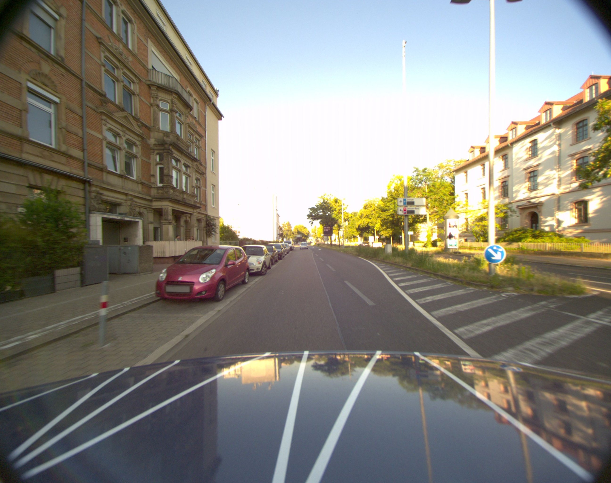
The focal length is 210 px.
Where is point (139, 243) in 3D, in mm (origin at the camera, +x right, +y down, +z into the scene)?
(-9690, -40, 12465)

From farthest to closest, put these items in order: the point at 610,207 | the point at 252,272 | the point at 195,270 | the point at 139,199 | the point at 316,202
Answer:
the point at 316,202 → the point at 610,207 → the point at 139,199 → the point at 252,272 → the point at 195,270

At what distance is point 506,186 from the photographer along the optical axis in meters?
28.4

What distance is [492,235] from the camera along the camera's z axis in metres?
26.5

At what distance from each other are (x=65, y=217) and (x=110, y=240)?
23.0 ft

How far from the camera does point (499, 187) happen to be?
2925cm

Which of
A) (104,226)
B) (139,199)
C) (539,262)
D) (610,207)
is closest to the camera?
(104,226)

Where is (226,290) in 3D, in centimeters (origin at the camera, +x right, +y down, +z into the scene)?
(-232, 135, 622)

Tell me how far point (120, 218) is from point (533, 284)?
1715 cm

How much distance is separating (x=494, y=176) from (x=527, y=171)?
5173 millimetres

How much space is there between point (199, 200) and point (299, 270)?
45.2 feet

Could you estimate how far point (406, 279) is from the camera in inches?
342

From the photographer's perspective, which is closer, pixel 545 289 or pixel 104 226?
pixel 545 289

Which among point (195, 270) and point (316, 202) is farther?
point (316, 202)

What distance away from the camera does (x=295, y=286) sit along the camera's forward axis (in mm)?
8006

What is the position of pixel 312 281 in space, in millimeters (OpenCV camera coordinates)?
(253, 1553, 8927)

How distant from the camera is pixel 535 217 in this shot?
26.0 metres

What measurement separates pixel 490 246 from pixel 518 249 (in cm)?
370

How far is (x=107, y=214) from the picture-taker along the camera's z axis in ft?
40.6

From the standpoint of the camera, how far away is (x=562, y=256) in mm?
17309

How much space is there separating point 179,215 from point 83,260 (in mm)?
10960

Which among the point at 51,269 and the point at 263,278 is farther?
the point at 263,278

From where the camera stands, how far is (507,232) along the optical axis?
23.9 meters
